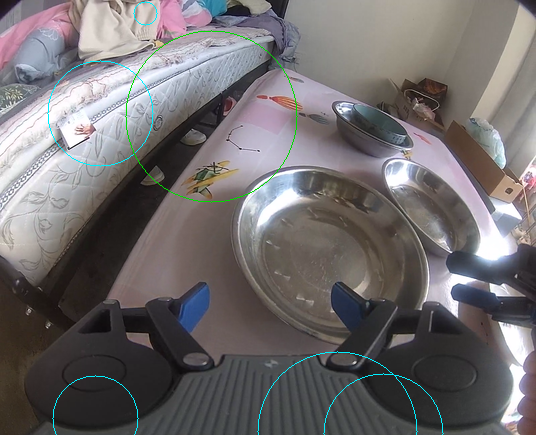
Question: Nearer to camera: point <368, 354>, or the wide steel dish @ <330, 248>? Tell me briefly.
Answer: Point <368, 354>, it seems.

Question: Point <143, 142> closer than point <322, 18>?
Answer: yes

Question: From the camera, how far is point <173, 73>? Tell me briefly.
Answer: Depth: 54.2 centimetres.

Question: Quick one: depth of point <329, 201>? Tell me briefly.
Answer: Roughly 28.1 centimetres from the viewpoint.

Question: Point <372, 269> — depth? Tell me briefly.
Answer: About 24.4 centimetres from the camera.

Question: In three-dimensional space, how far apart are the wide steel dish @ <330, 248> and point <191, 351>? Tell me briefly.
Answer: About 20.6 centimetres.

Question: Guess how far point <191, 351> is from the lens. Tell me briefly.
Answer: Its depth is about 6.3 centimetres.

